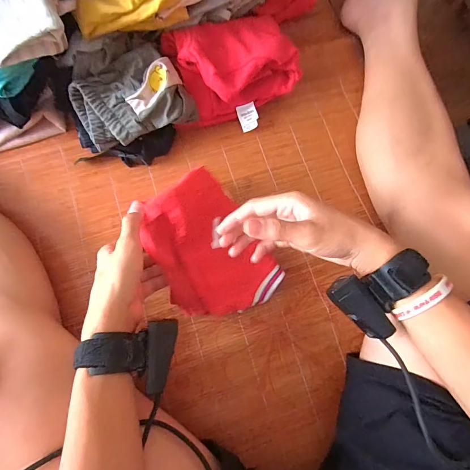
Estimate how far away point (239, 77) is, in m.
0.46
